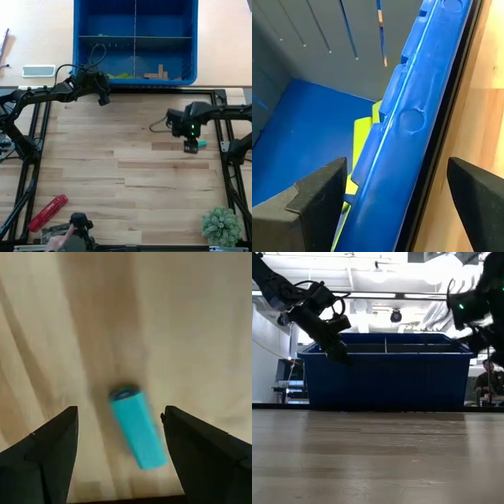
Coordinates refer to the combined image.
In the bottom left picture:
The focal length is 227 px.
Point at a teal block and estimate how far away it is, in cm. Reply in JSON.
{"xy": [138, 426], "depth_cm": 16.4}
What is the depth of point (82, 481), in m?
0.212
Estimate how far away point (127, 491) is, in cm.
21.5
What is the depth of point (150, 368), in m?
0.154
